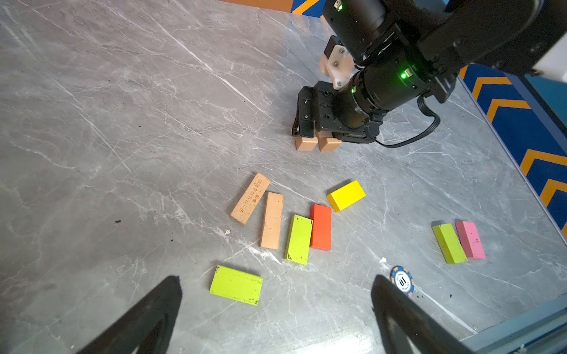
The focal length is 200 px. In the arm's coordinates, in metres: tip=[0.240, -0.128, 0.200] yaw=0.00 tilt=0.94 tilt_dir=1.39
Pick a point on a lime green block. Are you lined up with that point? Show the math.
Lime green block: at (237, 285)
Where the gripper would land if it went straight down: (240, 281)
Offset right in the image: about -0.003 m
Offset up in the image: about -0.004 m
Image right, in the arm's axes = (cos(yaw), sin(yaw)) = (cos(0.00), sin(0.00)) = (1.000, 0.000)
Image up, in the arm's axes = (-sin(yaw), cos(yaw)) = (0.000, 1.000)
Move = offset right * image right + offset up * image up = -0.003 * (1.000, 0.000) + (-0.004) * (0.000, 1.000) = (-0.003, -0.004) m
Target = tip + move = (0.240, -0.128) + (-0.003, -0.004) = (0.237, -0.132) m
Length of the move = sqrt((-0.003)^2 + (-0.004)^2) = 0.005 m
Lined up (within 0.02 m)? 0.005 < 0.02, so yes
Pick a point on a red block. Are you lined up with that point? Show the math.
Red block: at (319, 211)
Where the gripper would land if it went straight down: (240, 281)
Offset right in the image: about 0.116 m
Offset up in the image: about 0.089 m
Image right, in the arm's axes = (cos(yaw), sin(yaw)) = (cos(0.00), sin(0.00)) = (1.000, 0.000)
Image up, in the arm's axes = (-sin(yaw), cos(yaw)) = (0.000, 1.000)
Move = offset right * image right + offset up * image up = 0.116 * (1.000, 0.000) + 0.089 * (0.000, 1.000) = (0.116, 0.089) m
Target = tip + move = (0.240, -0.128) + (0.116, 0.089) = (0.356, -0.039) m
Length of the move = sqrt(0.116^2 + 0.089^2) = 0.146 m
Lined up (within 0.02 m)? 0.146 >= 0.02, so no
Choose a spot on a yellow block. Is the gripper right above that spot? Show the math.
Yellow block: at (351, 193)
Where the gripper would land if it went straight down: (240, 281)
Offset right in the image: about 0.176 m
Offset up in the image: about 0.121 m
Image right, in the arm's axes = (cos(yaw), sin(yaw)) = (cos(0.00), sin(0.00)) = (1.000, 0.000)
Image up, in the arm's axes = (-sin(yaw), cos(yaw)) = (0.000, 1.000)
Move = offset right * image right + offset up * image up = 0.176 * (1.000, 0.000) + 0.121 * (0.000, 1.000) = (0.176, 0.121) m
Target = tip + move = (0.240, -0.128) + (0.176, 0.121) = (0.416, -0.007) m
Length of the move = sqrt(0.176^2 + 0.121^2) = 0.214 m
Lined up (within 0.02 m)? 0.214 >= 0.02, so no
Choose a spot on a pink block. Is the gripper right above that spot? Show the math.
Pink block: at (469, 239)
Where the gripper would land if it went straight down: (240, 281)
Offset right in the image: about 0.402 m
Offset up in the image: about 0.059 m
Image right, in the arm's axes = (cos(yaw), sin(yaw)) = (cos(0.00), sin(0.00)) = (1.000, 0.000)
Image up, in the arm's axes = (-sin(yaw), cos(yaw)) = (0.000, 1.000)
Move = offset right * image right + offset up * image up = 0.402 * (1.000, 0.000) + 0.059 * (0.000, 1.000) = (0.402, 0.059) m
Target = tip + move = (0.240, -0.128) + (0.402, 0.059) = (0.642, -0.069) m
Length of the move = sqrt(0.402^2 + 0.059^2) = 0.406 m
Lined up (within 0.02 m)? 0.406 >= 0.02, so no
